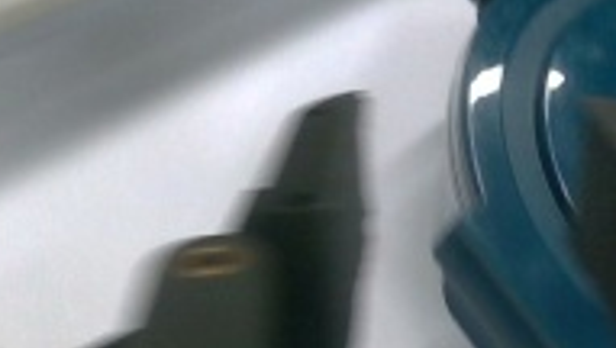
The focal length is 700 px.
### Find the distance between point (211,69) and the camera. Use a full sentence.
Along the camera's viewing axis, point (211,69) is 24.2 centimetres out.

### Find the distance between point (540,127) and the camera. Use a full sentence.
Along the camera's viewing axis, point (540,127) is 16.3 centimetres out.

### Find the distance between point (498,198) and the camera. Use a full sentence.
Along the camera's viewing axis, point (498,198) is 15.4 centimetres out.

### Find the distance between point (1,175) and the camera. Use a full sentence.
Along the camera's viewing axis, point (1,175) is 21.8 centimetres out.

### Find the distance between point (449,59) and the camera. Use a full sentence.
Along the camera's viewing axis, point (449,59) is 25.5 centimetres out.

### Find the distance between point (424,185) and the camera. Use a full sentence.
Along the camera's viewing axis, point (424,185) is 23.1 centimetres out.

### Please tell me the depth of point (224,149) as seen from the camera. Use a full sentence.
From the viewpoint of this photo, point (224,149) is 22.9 centimetres away.

